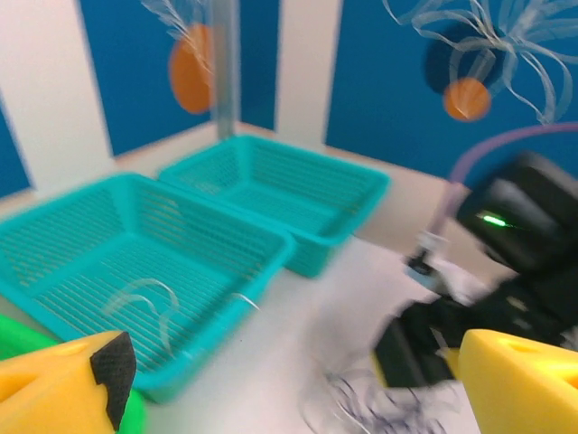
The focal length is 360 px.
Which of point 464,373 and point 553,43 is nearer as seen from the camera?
point 464,373

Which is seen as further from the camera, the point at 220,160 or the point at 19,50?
the point at 220,160

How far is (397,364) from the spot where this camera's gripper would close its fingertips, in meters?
0.22

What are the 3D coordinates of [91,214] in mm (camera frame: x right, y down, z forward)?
(-311, -3, 556)

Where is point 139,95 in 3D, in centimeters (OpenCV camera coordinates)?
(-25.0, -20.2, 58.9)

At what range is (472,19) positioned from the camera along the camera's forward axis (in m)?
0.49

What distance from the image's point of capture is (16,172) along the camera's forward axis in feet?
1.53

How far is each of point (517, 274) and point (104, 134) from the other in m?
0.57

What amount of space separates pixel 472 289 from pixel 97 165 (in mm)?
552

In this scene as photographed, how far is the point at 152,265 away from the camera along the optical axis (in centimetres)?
55.3

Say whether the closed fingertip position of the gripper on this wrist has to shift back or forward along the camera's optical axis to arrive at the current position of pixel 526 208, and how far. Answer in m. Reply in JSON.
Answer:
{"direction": "forward", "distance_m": 0.137}

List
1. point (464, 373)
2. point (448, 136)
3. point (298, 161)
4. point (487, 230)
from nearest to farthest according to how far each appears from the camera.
point (464, 373), point (487, 230), point (448, 136), point (298, 161)

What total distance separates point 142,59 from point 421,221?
556mm

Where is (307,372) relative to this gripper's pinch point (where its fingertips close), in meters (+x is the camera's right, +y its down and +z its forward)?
(0.020, 0.150, 0.328)

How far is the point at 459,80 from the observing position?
1.732 ft

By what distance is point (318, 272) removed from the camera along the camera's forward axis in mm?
540

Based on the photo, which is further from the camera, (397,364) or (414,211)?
(414,211)

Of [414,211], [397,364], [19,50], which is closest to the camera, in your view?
[397,364]

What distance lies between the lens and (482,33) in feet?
1.60

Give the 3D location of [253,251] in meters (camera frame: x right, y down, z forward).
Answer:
(-0.051, 0.050, 0.503)

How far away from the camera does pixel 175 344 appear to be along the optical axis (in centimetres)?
43.5

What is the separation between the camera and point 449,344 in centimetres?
27.0

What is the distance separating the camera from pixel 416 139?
1.965ft

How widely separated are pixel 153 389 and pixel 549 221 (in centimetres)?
32.1

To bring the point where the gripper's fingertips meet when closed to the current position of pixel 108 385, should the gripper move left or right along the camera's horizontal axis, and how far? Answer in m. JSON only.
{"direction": "left", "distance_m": 0.045}

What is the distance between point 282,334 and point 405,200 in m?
0.35

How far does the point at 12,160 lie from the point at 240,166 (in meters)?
0.41
